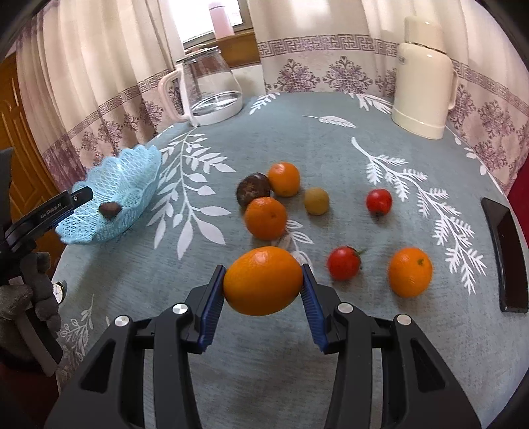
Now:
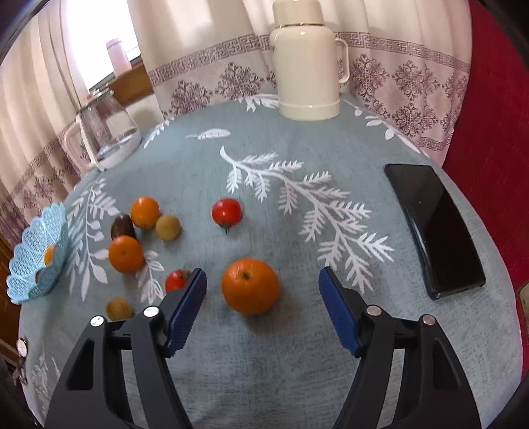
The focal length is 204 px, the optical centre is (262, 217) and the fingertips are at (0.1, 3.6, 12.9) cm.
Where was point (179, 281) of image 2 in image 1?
[350, 256]
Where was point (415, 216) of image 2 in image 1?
[499, 244]
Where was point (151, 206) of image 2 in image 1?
[296, 174]
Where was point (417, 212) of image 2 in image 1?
[500, 242]
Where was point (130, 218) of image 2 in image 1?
[269, 181]
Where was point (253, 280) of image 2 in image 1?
[425, 267]
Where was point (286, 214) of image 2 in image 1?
[424, 218]
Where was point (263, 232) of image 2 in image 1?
[408, 228]
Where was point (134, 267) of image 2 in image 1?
[278, 233]
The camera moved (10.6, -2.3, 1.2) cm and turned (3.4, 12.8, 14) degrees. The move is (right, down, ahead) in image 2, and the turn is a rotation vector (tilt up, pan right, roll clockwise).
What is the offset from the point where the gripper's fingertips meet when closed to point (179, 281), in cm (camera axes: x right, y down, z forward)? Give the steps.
Same point in image 1: (350, 256)
Lens distortion: too large to triangulate
Estimated depth: about 14.2 cm
Right of the camera: about -6.4 cm
Down from the camera: about 4.9 cm
From the fingertips = (right, down, depth) - fingertips = (-6.4, 4.9, 14.2) - (0.1, 3.6, 12.9) = (-6.5, 1.3, 1.3) cm
Between the fingers? no
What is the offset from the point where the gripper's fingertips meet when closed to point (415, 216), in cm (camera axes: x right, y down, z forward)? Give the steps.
Same point in image 1: (499, 244)
Lens distortion: too large to triangulate
Estimated depth: about 15.5 cm
Right of the camera: about 14.6 cm
Down from the camera: about -0.1 cm
From the fingertips = (right, down, depth) - fingertips = (14.6, -0.1, 15.5) - (0.1, 3.6, 12.9) = (14.5, -3.7, 2.6) cm
Between the fingers? no
